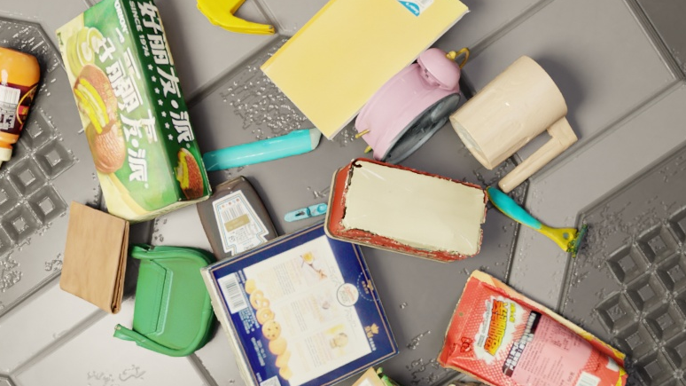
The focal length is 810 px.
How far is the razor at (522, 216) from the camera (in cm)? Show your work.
Edge pixels: (487, 193), (584, 236)
True span parallel to the image plane ≈ 12.5 cm
Apparent span = √((584 - 487)² + (236 - 193)²) = 106 px
Distance = focal length · true span / apparent span = 810 · 12.5 / 106 = 95.5 cm
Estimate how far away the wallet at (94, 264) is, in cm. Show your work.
Edge pixels: (102, 210), (89, 303)
True span parallel to the image plane ≈ 11.1 cm
Apparent span = √((102 - 89)² + (303 - 210)²) = 94 px
Distance = focal length · true span / apparent span = 810 · 11.1 / 94 = 95.6 cm
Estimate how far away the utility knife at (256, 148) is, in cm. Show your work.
Edge pixels: (204, 162), (321, 137)
True span parallel to the image plane ≈ 14.4 cm
Apparent span = √((321 - 204)² + (162 - 137)²) = 120 px
Distance = focal length · true span / apparent span = 810 · 14.4 / 120 = 97.2 cm
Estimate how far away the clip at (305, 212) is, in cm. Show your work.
Edge pixels: (284, 218), (327, 207)
True span parallel to the image plane ≈ 5.3 cm
Apparent span = √((327 - 284)² + (218 - 207)²) = 44 px
Distance = focal length · true span / apparent span = 810 · 5.3 / 44 = 97.6 cm
